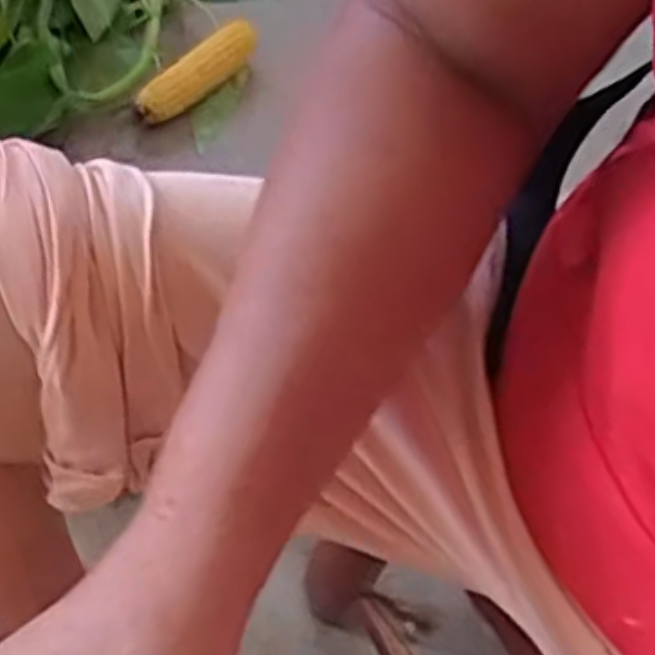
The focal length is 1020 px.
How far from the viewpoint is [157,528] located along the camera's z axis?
0.30m

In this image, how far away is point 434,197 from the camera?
13.66 inches

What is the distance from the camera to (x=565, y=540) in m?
0.37

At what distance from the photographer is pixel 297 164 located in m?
0.36

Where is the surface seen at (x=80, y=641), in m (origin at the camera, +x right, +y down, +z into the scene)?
(-0.068, 0.086, 0.276)

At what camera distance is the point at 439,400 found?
1.408 feet

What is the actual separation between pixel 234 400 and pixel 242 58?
35.17 inches

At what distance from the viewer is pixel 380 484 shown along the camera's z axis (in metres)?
0.45

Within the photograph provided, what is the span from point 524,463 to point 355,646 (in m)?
0.44

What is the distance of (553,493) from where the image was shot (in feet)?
1.24

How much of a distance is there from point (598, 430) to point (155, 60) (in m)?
0.86

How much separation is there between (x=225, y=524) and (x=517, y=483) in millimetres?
139

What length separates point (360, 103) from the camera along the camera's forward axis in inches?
14.17

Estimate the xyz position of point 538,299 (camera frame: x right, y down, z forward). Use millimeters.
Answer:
(85, -12, 427)

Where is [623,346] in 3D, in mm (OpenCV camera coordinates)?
(102, 6, 366)

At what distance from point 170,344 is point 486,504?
14.6 cm

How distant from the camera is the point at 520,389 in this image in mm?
411
